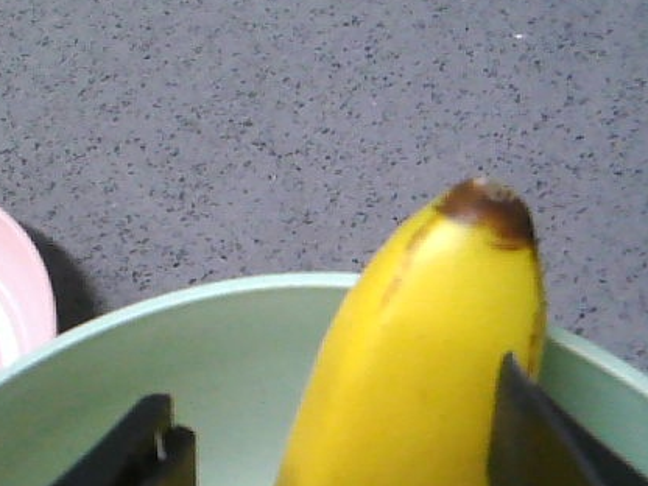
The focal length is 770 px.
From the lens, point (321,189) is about 30.3 centimetres away.
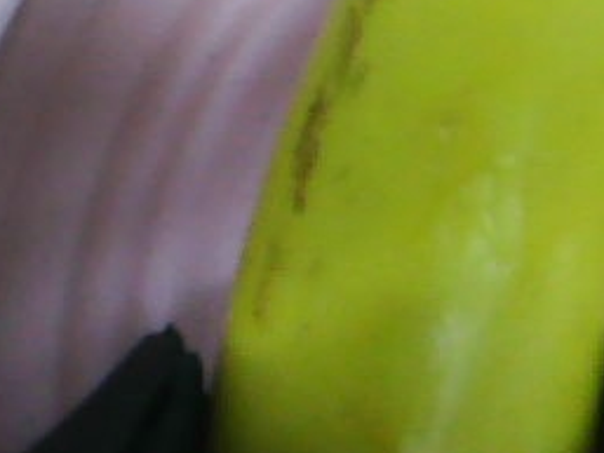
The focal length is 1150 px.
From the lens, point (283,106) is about 14.6 centimetres away.
